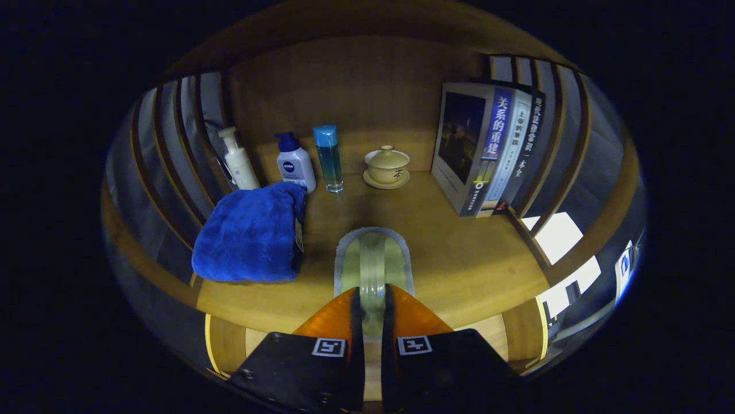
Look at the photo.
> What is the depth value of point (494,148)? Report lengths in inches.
7.8in
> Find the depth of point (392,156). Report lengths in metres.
0.329m
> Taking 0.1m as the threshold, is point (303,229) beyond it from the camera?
yes
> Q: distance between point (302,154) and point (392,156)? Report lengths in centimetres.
16.4cm
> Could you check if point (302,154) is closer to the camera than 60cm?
yes
